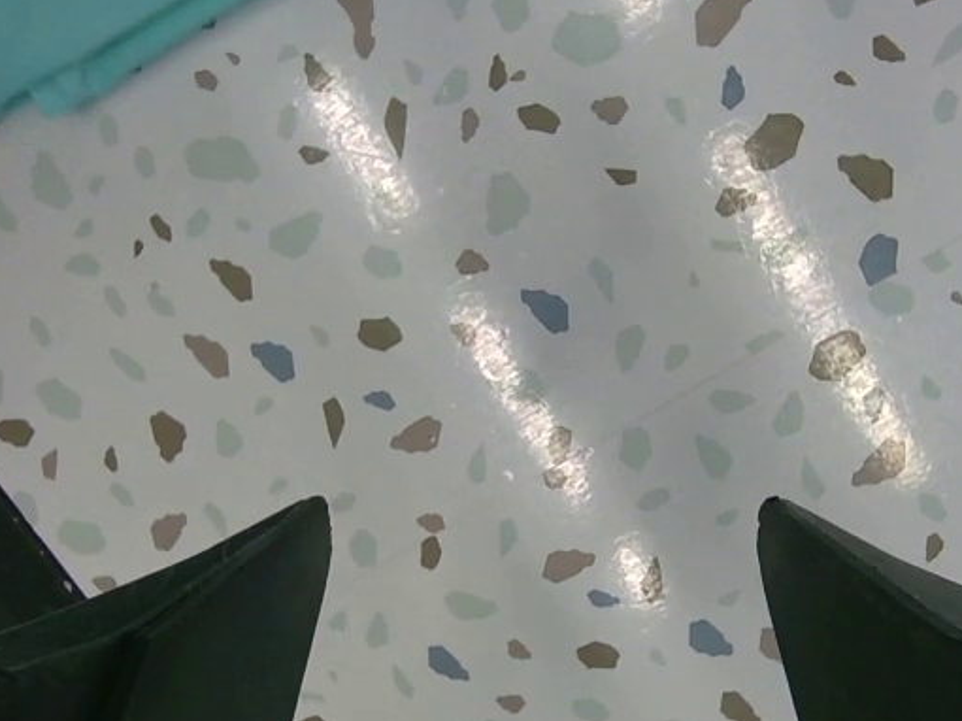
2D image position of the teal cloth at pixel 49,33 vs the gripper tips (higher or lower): higher
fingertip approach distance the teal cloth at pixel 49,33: 17.4 centimetres
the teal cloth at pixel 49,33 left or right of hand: left
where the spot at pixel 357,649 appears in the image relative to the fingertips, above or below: below
